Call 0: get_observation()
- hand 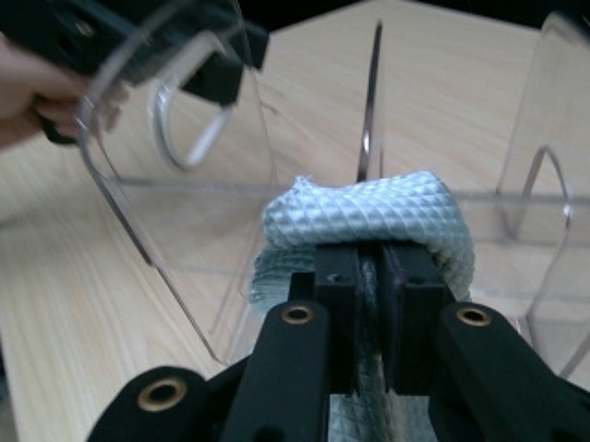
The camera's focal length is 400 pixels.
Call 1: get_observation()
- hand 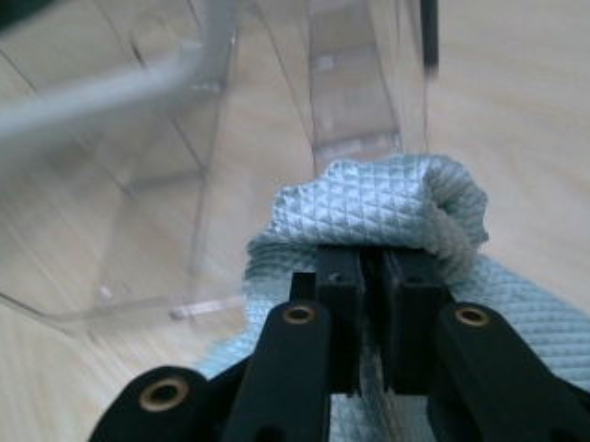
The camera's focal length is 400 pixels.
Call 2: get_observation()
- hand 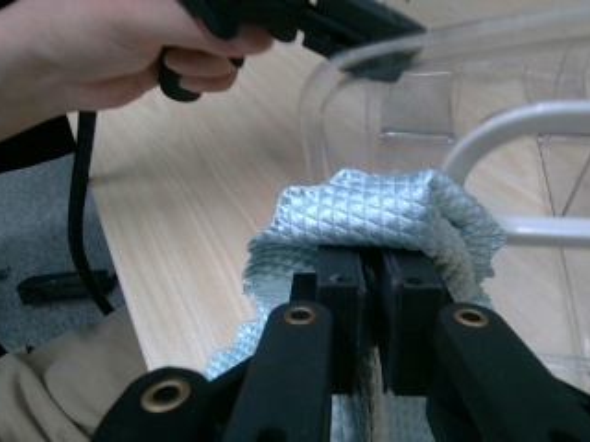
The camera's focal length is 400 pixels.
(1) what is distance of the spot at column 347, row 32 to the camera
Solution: 0.138 m
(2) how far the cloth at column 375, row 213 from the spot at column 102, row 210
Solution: 0.242 m
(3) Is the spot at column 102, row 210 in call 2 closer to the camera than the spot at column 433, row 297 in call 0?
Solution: No
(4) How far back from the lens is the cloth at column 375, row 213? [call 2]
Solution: 0.086 m
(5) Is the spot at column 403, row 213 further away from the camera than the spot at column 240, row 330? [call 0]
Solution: No
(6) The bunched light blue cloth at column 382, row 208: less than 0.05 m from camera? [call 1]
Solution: No
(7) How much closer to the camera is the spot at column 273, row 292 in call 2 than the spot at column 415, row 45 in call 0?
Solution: 0.368 m
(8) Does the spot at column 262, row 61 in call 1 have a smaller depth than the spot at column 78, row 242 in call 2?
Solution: Yes
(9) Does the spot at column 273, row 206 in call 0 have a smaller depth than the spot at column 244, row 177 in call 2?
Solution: Yes
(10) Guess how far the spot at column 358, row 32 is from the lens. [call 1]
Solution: 0.258 m
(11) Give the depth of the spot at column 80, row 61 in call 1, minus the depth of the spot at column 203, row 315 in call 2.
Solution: 0.135 m
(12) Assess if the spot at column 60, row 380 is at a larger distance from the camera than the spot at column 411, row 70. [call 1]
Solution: No
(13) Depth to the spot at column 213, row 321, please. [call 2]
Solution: 0.209 m
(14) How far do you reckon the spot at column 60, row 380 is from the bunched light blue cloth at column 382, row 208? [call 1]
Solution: 0.147 m
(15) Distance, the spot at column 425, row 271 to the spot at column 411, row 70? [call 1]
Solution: 0.174 m
